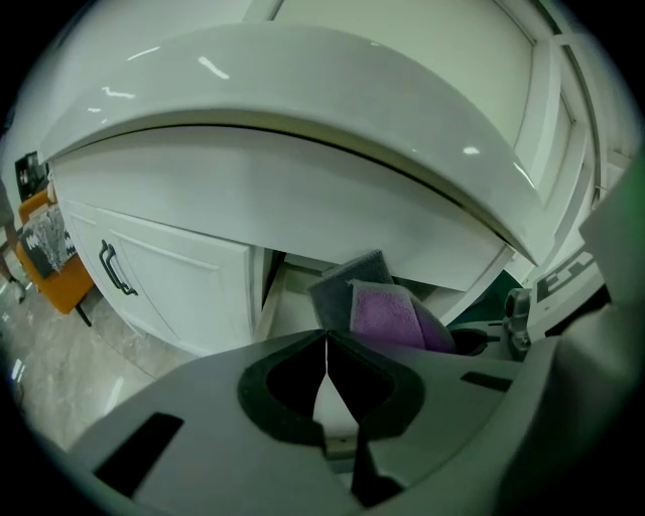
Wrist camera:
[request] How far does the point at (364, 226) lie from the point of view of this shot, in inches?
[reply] It's roughly 4.6 in from the lens.
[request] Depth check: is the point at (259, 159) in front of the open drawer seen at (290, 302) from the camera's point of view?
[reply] Yes
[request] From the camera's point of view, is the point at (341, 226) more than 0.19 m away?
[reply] No
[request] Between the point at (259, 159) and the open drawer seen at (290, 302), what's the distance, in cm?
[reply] The distance is about 20.8 cm.
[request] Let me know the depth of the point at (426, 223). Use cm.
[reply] Maybe 11.3 cm.
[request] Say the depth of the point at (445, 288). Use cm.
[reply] About 21.0 cm from the camera.
